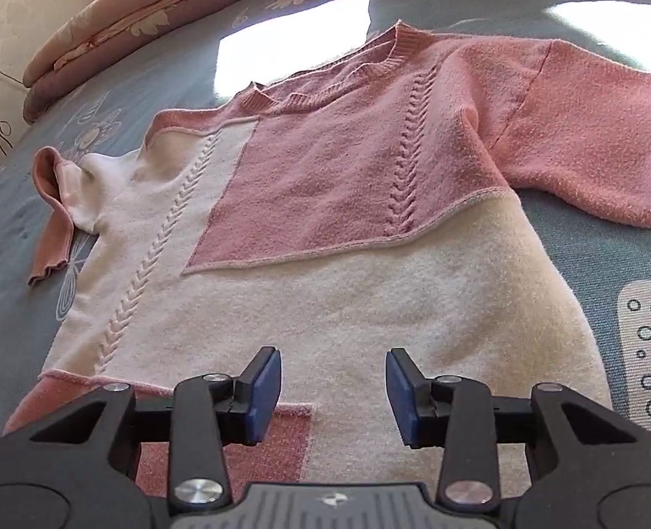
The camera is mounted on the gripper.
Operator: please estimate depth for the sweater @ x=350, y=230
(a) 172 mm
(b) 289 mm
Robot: (b) 289 mm
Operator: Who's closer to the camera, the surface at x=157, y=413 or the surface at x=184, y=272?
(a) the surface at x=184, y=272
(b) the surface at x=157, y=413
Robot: (b) the surface at x=157, y=413
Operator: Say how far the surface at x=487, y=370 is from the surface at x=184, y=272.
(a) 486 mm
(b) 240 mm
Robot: (b) 240 mm
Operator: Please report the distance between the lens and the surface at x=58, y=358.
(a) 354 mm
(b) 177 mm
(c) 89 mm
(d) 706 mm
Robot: (a) 354 mm
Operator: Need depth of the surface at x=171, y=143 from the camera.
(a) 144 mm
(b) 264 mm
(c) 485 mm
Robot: (c) 485 mm
